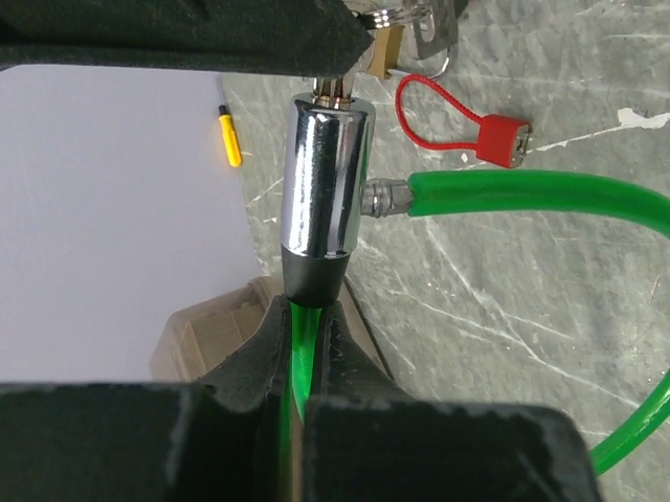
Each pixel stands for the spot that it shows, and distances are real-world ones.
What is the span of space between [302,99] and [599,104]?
0.259 metres

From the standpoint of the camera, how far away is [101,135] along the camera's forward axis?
63.7 centimetres

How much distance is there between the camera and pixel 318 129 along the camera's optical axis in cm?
10.4

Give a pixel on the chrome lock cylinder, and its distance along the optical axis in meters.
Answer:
[328,178], 0.109 meters

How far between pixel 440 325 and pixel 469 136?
182 millimetres

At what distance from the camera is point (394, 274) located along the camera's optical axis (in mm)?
482

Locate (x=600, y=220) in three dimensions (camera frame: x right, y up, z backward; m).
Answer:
(0.178, 0.021, -0.302)

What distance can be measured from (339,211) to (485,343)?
32.9cm

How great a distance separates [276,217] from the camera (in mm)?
671

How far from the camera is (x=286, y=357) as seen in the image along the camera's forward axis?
0.095 metres

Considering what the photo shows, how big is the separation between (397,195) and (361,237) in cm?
39.8

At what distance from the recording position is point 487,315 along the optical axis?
0.393m

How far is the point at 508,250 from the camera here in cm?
36.4

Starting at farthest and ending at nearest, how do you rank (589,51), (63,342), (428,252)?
(63,342), (428,252), (589,51)

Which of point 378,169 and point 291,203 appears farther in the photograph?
point 378,169

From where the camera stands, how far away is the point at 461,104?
13.97 inches

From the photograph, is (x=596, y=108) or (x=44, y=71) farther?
(x=44, y=71)

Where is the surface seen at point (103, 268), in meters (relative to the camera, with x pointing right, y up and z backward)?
(-0.326, -0.024, -0.631)
